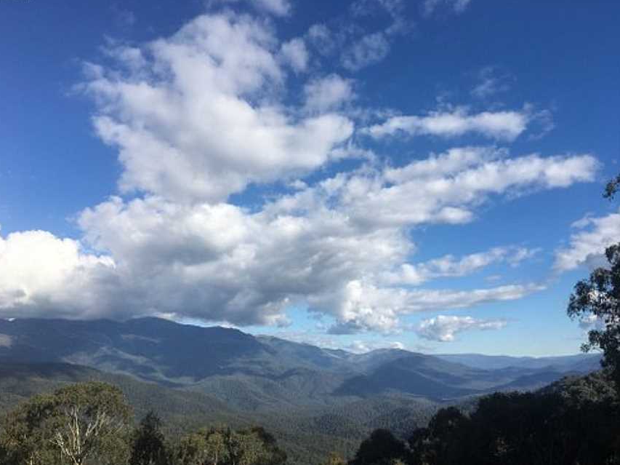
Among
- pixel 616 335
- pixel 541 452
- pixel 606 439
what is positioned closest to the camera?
pixel 616 335

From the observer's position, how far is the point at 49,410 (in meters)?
60.5

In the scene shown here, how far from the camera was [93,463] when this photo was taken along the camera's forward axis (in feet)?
216

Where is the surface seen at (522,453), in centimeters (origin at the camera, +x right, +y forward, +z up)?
(2256, 5382, -2347)

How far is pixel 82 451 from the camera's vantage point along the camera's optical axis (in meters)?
57.5

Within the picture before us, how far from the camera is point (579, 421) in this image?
177 feet

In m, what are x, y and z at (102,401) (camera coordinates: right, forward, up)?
(-24.85, 60.41, -20.13)

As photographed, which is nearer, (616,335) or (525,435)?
(616,335)

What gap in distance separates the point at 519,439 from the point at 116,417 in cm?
4729

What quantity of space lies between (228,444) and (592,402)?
4577 centimetres

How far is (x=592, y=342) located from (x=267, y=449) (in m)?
50.3

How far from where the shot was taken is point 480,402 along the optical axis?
226ft

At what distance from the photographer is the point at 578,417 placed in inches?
2152

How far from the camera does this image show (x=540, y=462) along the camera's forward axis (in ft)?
172

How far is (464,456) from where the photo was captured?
58718 millimetres

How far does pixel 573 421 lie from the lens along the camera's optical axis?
54744 mm

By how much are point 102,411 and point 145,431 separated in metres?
12.2

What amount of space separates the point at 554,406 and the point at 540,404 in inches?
64.3

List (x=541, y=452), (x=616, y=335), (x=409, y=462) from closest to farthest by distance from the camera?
(x=616, y=335), (x=541, y=452), (x=409, y=462)

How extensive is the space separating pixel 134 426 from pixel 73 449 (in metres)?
18.1

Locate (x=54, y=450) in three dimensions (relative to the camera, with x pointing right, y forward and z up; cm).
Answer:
(-2862, 5668, -2436)

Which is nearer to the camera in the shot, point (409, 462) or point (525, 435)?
point (525, 435)
